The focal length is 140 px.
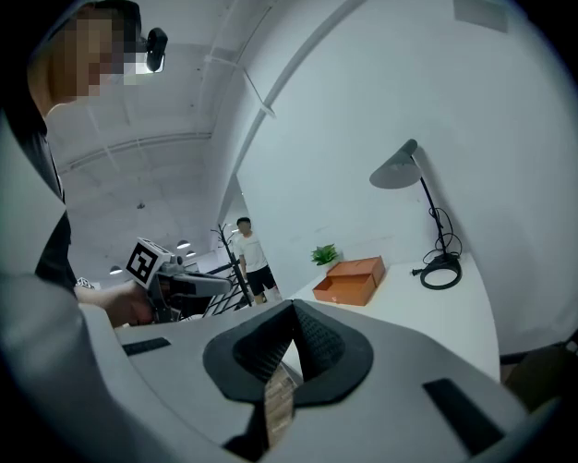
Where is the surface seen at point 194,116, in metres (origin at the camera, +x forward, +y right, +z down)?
(1.667, -1.577, -1.887)

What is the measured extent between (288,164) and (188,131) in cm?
239.2

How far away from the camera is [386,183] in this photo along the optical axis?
36.0cm

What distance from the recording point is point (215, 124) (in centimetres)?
189.0

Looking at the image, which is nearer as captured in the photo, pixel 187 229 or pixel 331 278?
pixel 331 278

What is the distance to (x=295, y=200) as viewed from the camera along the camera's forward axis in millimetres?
1010

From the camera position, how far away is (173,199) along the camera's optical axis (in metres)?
3.673

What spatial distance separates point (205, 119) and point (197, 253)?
15.621ft

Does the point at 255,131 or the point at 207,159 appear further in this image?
the point at 207,159

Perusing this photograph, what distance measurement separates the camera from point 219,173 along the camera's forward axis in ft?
7.291

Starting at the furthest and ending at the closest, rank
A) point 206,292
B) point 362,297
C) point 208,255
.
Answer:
point 208,255, point 362,297, point 206,292

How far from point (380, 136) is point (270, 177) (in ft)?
2.968

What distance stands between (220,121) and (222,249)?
12.542ft

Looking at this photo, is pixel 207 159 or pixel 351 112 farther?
pixel 207 159

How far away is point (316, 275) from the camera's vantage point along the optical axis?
1057 millimetres

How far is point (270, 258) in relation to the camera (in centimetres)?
160.2

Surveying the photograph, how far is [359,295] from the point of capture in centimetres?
41.5

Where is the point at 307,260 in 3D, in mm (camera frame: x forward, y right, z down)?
(1088, 150, 228)

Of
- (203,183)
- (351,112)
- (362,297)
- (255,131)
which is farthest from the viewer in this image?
(203,183)

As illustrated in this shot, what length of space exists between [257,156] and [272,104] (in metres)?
0.498

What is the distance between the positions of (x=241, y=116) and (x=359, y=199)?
1.484 meters

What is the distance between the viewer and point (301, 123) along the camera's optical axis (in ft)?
2.525

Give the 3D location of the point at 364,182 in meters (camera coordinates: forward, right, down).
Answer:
(0.602, 0.362, -0.237)
